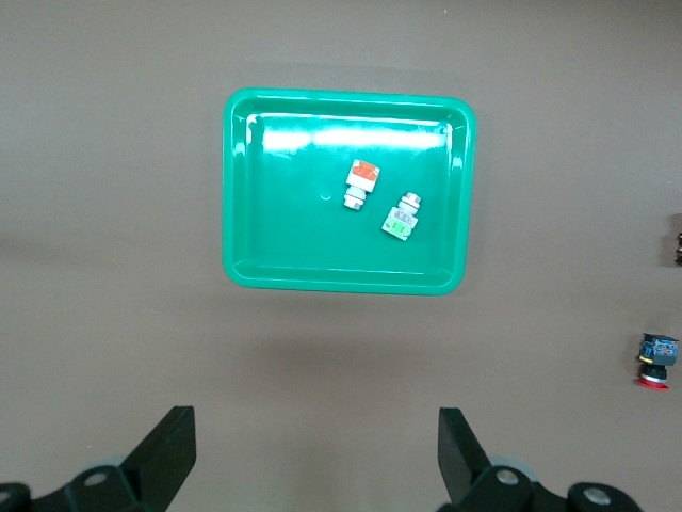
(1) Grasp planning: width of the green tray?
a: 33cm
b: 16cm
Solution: a
